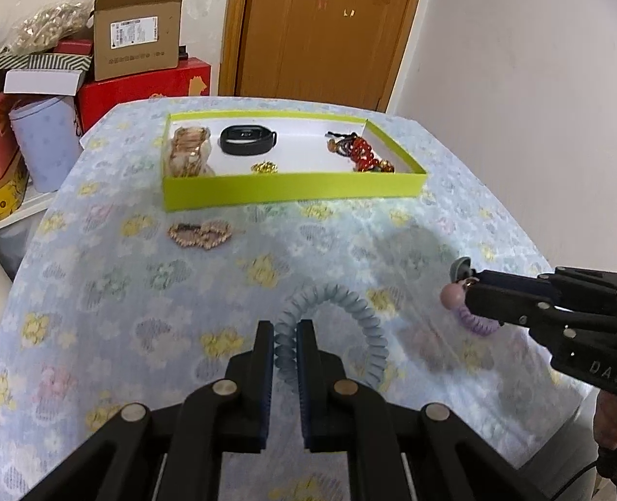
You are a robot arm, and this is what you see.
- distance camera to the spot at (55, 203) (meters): 0.21
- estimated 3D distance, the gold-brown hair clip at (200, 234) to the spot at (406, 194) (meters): 0.23
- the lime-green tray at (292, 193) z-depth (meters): 0.27
